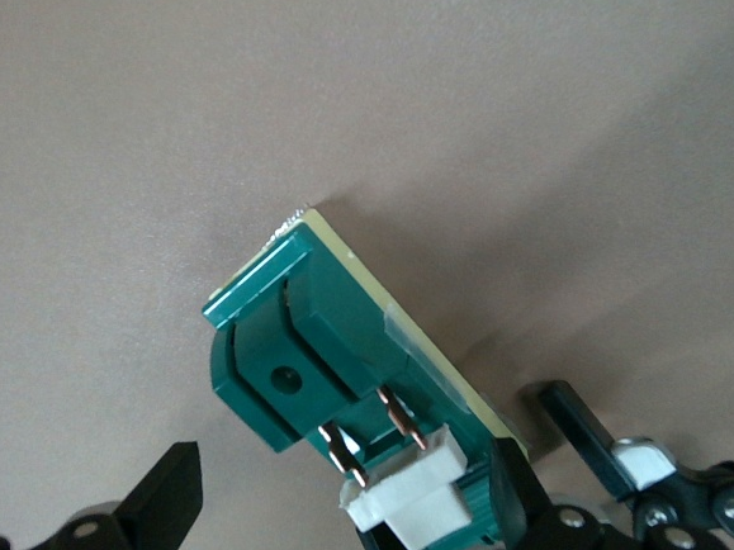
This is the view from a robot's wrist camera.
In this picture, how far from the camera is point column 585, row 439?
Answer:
About 15.5 centimeters.
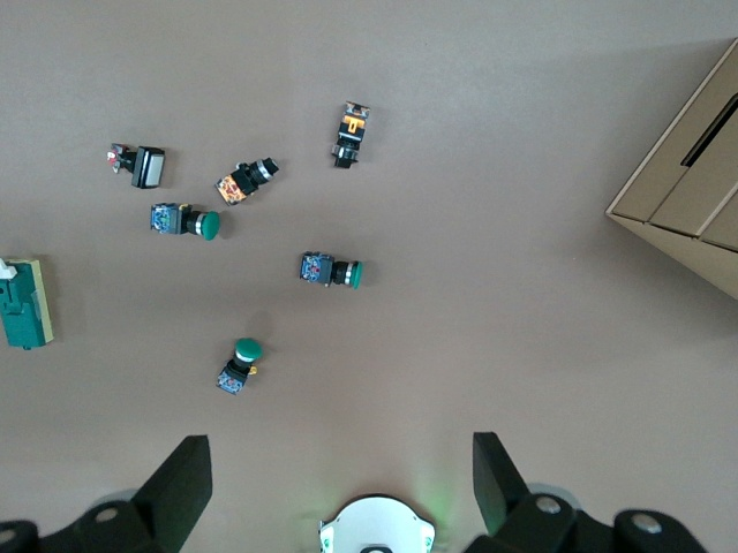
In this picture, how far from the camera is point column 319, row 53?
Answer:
About 52.9 centimeters.
